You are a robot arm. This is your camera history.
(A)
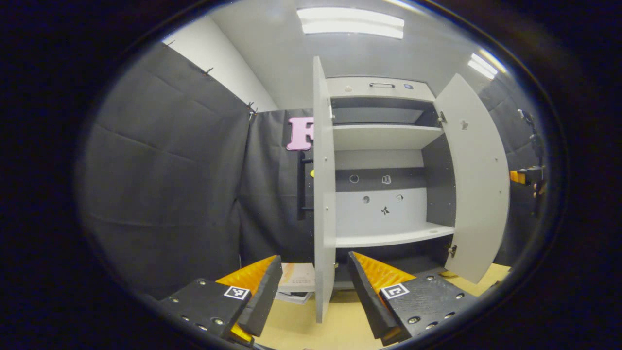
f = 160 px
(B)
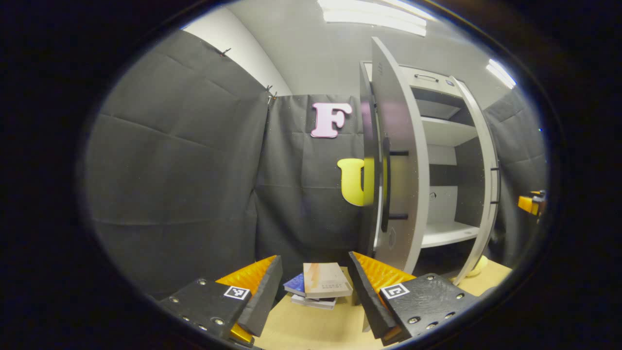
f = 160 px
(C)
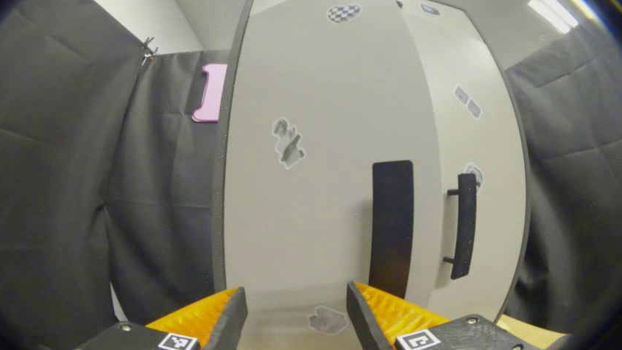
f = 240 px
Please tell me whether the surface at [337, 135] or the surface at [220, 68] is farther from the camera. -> The surface at [220, 68]
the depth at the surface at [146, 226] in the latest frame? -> ~28.9 inches
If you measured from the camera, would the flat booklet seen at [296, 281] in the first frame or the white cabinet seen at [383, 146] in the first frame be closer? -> The flat booklet
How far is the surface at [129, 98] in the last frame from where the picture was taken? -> ~32.6 inches
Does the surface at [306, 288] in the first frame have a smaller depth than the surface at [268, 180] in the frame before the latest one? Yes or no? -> Yes
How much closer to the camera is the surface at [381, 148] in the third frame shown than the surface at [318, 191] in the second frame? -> 27.0 inches
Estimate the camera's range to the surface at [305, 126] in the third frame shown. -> ~10.3 inches
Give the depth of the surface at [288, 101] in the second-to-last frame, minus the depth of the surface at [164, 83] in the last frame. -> 6.9 inches
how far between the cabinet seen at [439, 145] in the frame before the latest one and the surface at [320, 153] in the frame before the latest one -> ~27.7 inches
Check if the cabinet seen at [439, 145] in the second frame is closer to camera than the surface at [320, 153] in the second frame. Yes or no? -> Yes
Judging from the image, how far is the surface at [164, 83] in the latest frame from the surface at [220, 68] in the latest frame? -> ~11.3 inches
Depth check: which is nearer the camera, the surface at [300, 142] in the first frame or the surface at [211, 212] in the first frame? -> The surface at [211, 212] in the first frame
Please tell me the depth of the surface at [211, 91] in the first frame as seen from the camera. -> ~31.9 inches
